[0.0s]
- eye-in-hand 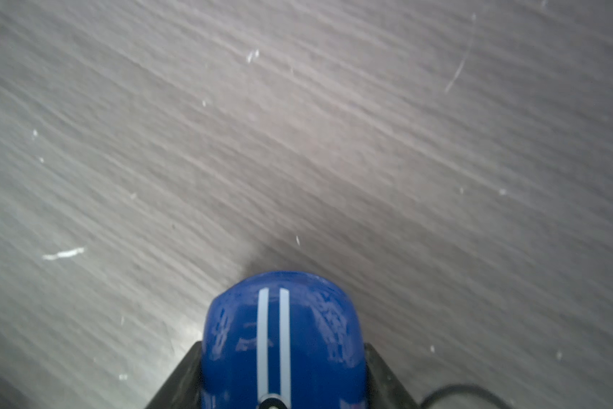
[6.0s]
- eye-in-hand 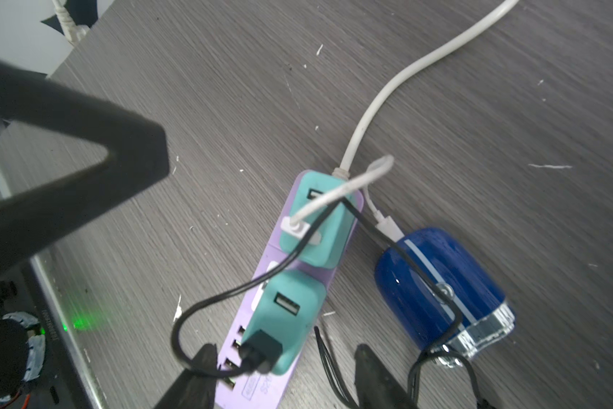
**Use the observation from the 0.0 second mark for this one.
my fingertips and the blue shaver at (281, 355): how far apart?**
2.8 centimetres

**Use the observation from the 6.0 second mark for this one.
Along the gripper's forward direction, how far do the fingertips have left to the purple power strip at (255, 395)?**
1.8 centimetres

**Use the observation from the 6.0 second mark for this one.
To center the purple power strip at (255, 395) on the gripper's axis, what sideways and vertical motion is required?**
Left 2.3 centimetres and down 5.9 centimetres

